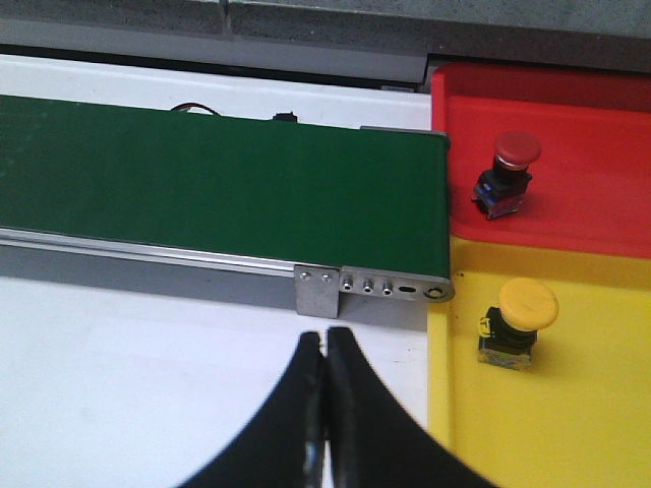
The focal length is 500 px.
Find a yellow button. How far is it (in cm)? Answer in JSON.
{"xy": [521, 318], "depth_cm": 32.2}
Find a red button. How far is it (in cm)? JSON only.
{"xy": [509, 168], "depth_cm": 41.8}
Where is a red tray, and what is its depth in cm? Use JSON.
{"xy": [600, 218], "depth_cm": 46.4}
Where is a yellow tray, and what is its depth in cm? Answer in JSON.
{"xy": [590, 417], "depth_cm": 35.3}
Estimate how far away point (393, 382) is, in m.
0.37
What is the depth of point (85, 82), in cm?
59.1
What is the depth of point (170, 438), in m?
0.34
